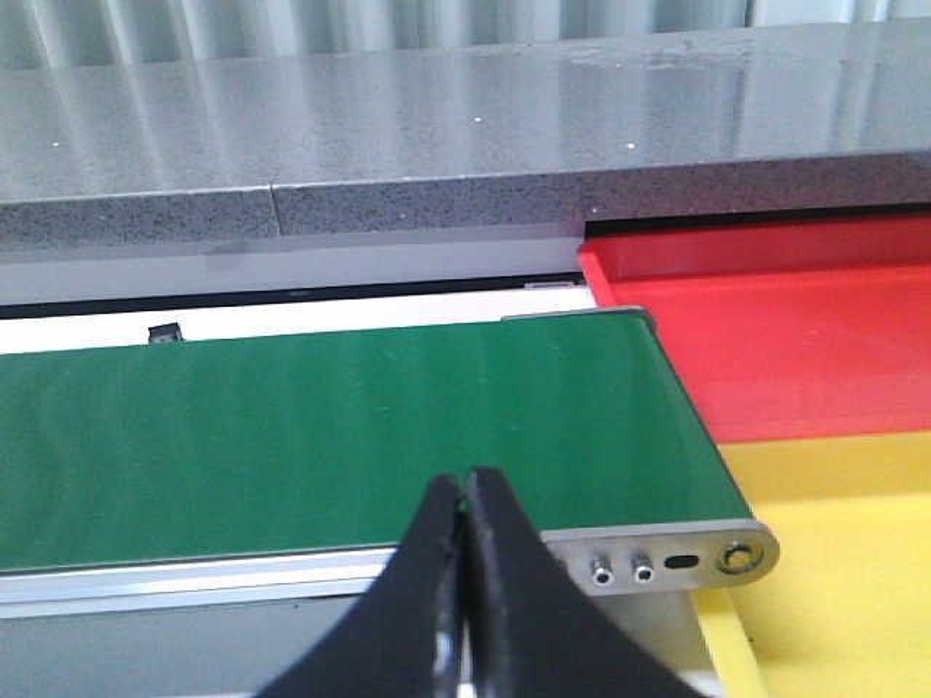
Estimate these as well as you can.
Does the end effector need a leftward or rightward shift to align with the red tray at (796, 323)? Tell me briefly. Right for the red tray at (796, 323).
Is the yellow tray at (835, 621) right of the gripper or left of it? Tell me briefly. The answer is right.
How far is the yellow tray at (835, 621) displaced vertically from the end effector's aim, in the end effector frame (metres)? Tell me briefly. Shift 0.134 m down to line up.
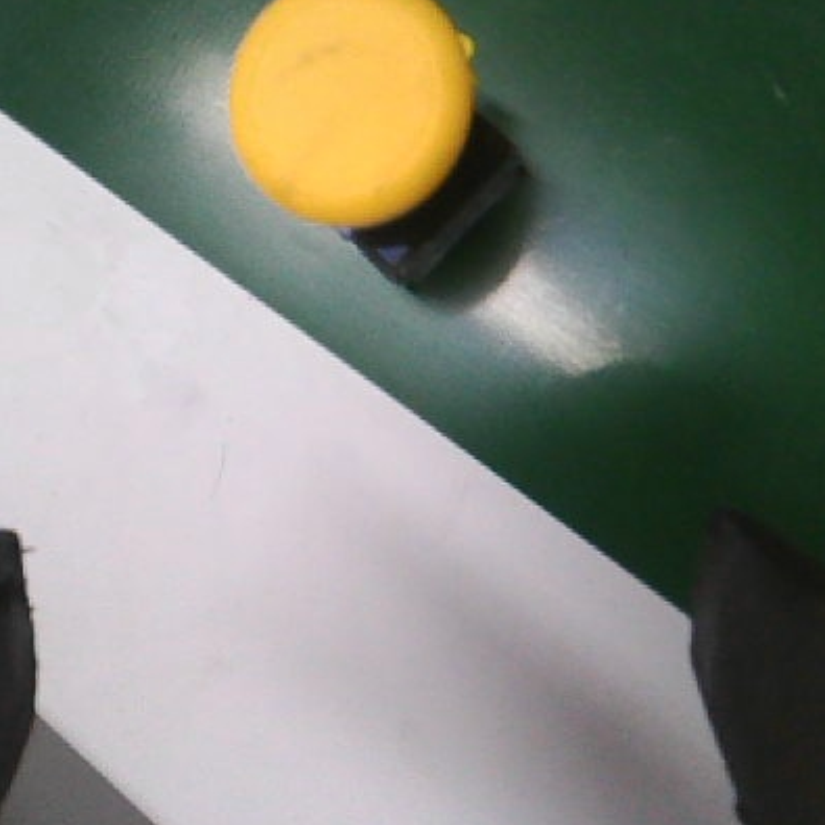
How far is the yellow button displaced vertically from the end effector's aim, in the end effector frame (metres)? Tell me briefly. Shift 0.050 m up to line up.
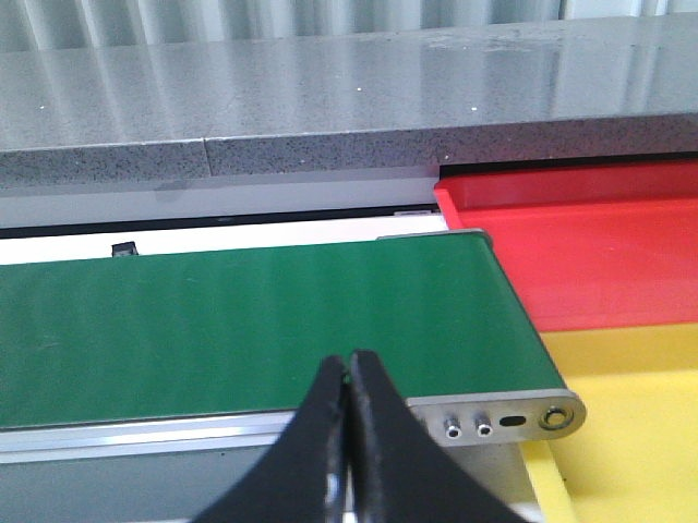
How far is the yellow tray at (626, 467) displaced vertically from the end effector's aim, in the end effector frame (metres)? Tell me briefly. Shift 0.134 m down to line up.
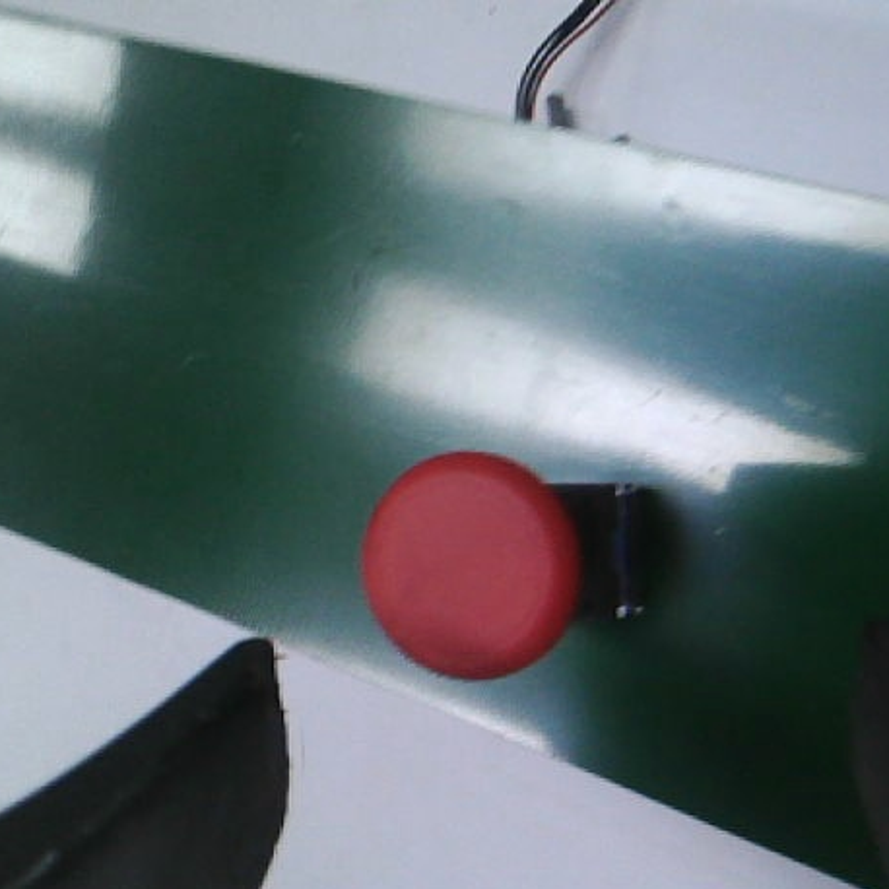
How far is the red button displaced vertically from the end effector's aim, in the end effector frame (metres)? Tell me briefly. Shift 0.006 m up to line up.
